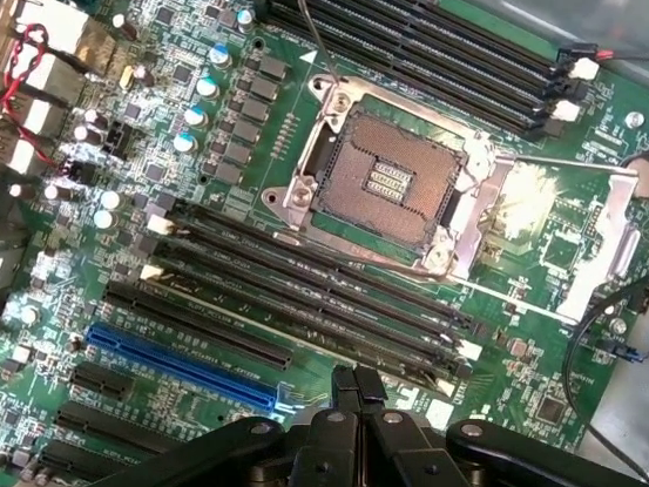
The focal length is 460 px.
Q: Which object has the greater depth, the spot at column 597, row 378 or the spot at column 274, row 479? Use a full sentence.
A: Seen from the camera, of the spot at column 597, row 378 and the spot at column 274, row 479 the further one is the spot at column 597, row 378.
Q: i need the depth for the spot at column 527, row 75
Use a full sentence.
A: The depth of the spot at column 527, row 75 is 21.7 centimeters.
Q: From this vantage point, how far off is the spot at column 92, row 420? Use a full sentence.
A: The scene depth at the spot at column 92, row 420 is 20.7 centimeters.
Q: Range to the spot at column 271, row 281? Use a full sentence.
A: By my estimate, the spot at column 271, row 281 is 21.6 centimeters from the camera.
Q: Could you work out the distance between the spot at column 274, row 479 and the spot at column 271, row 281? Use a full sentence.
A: The distance of the spot at column 274, row 479 from the spot at column 271, row 281 is about 12.4 centimeters.
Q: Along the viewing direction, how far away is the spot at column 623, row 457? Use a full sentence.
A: The depth of the spot at column 623, row 457 is 22.9 centimeters.
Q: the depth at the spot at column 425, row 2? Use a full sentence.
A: The distance between the lens and the spot at column 425, row 2 is 21.3 centimeters.
